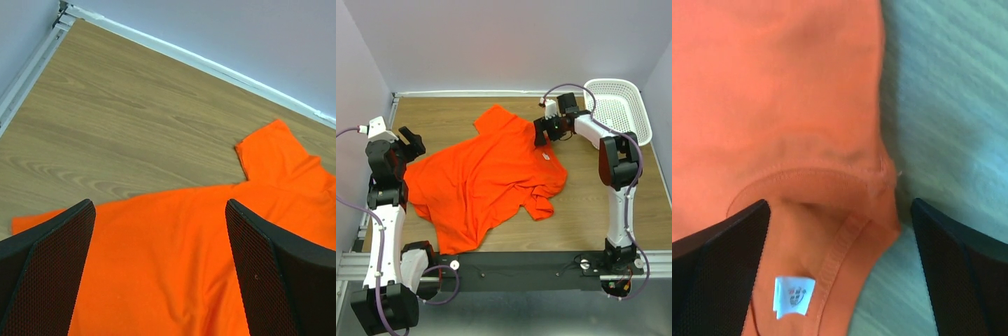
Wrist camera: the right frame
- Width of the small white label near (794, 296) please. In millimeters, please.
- 24 mm
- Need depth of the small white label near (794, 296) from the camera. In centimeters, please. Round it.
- 17 cm
